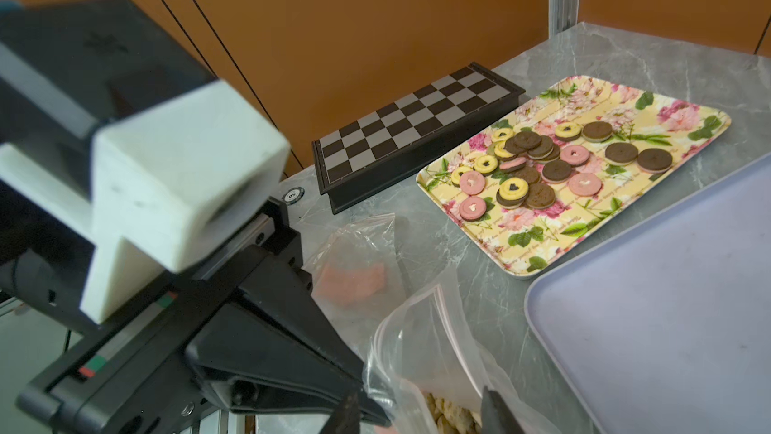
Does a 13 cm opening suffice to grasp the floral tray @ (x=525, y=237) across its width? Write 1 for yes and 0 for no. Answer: 0
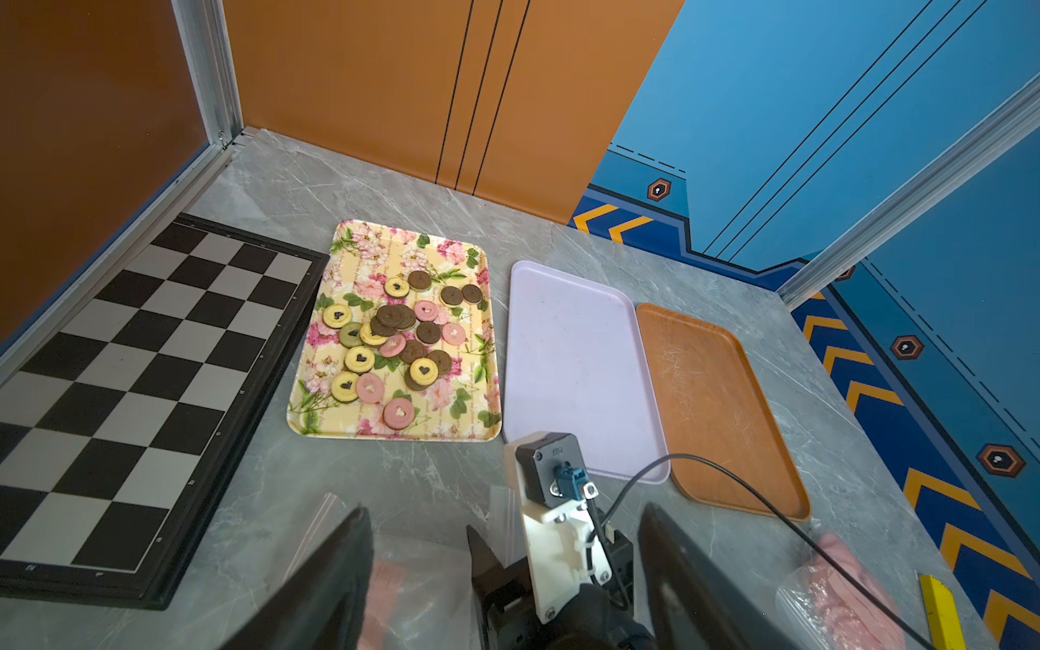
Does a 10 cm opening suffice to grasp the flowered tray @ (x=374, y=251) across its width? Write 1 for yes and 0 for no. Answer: 0
